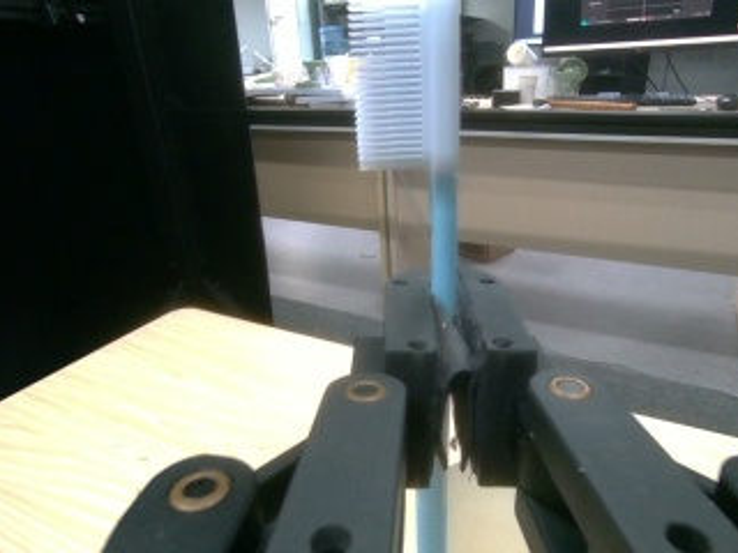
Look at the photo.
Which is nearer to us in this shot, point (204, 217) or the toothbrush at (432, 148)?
toothbrush at (432, 148)
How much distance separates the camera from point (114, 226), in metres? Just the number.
1.35
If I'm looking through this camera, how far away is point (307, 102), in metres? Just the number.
1.50
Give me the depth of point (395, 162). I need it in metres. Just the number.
0.09
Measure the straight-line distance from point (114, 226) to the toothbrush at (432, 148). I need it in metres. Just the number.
1.44
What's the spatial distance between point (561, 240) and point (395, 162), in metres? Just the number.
1.51
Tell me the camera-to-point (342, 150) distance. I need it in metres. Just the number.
1.69
